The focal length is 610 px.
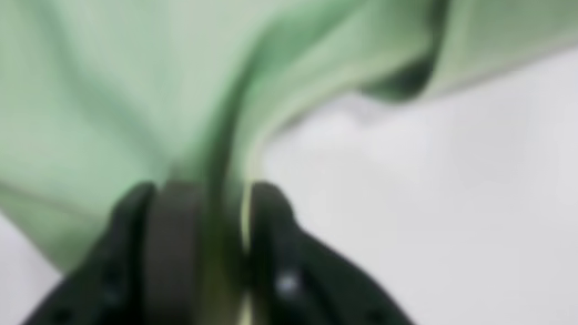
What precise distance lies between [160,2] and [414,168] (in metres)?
0.075

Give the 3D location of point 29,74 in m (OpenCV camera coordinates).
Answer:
(-0.069, -0.023, 0.161)

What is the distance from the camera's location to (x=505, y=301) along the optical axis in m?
0.147

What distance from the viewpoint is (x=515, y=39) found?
5.72 inches

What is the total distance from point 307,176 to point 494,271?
5.0cm

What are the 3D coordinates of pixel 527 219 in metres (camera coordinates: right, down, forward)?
(0.055, 0.014, 0.148)

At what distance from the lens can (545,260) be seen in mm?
146

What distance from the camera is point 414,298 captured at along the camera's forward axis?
0.494 feet

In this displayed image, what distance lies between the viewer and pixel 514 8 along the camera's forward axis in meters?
0.144

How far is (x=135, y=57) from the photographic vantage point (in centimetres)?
15.4

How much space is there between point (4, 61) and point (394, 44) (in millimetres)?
102

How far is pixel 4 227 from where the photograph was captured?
172 mm

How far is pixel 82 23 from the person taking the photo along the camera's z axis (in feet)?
0.519

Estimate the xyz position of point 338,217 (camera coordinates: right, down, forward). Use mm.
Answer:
(12, 14, 156)

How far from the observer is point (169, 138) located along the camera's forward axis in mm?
144
